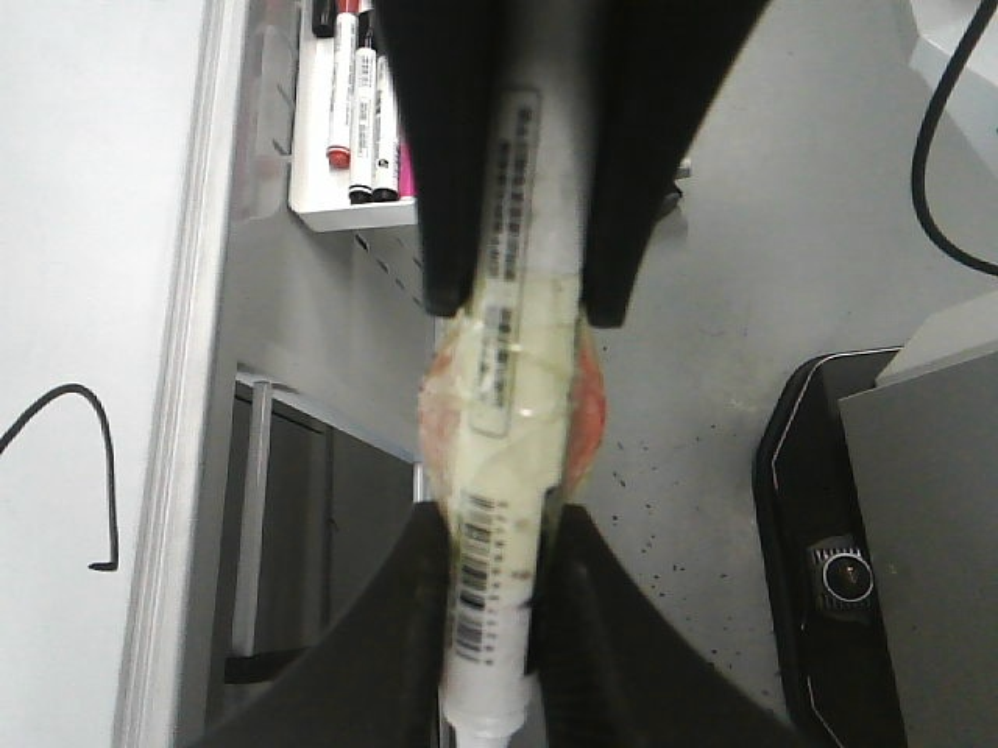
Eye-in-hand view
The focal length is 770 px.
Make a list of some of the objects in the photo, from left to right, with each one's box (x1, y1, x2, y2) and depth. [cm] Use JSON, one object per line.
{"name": "red marker", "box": [326, 0, 359, 168], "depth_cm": 49.0}
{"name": "black marker", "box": [349, 11, 377, 204], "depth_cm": 47.7}

